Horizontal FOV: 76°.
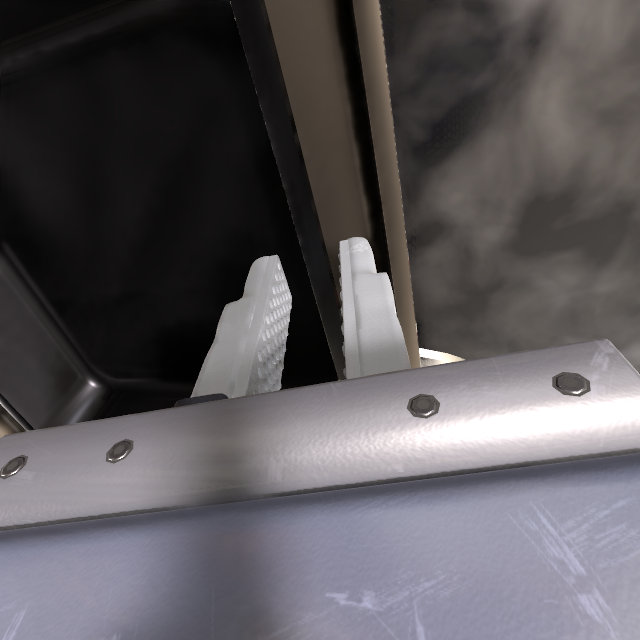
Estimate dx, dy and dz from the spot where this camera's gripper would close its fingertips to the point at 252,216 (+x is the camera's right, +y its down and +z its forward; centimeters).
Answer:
(-3.0, -3.0, 3.9)

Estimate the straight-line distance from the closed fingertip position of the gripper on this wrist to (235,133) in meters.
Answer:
0.071

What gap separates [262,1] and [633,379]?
0.118 metres

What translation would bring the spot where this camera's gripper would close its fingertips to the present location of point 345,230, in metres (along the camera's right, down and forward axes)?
(0.014, -0.023, 0.038)

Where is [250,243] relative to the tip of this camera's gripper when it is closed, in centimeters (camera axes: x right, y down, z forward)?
(-3.3, -1.9, 4.9)

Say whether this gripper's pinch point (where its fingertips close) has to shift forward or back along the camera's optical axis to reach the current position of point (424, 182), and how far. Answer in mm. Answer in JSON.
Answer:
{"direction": "forward", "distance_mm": 33}

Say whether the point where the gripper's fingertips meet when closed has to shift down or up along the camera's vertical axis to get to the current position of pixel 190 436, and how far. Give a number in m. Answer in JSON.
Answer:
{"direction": "down", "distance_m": 0.038}

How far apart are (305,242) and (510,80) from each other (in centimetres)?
10.4

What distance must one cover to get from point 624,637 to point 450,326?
204mm

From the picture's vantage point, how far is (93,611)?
47 millimetres

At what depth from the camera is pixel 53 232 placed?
0.227m

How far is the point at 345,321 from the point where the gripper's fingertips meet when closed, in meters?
0.053

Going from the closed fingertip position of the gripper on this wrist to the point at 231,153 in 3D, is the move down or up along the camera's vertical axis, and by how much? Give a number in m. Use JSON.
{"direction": "up", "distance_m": 0.054}

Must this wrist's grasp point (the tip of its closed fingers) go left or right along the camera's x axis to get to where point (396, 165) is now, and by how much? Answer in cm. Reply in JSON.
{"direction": "right", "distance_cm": 3.0}

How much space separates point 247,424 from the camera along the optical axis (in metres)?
0.067

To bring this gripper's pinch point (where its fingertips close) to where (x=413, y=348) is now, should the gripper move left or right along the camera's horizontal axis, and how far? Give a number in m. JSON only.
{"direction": "right", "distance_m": 0.048}

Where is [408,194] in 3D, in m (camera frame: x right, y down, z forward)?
(0.042, -0.059, 0.192)

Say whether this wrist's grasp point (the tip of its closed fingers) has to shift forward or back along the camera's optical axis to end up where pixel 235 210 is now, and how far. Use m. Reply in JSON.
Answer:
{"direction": "forward", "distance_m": 0.040}

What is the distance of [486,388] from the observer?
61mm

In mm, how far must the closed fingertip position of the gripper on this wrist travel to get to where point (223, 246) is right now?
73
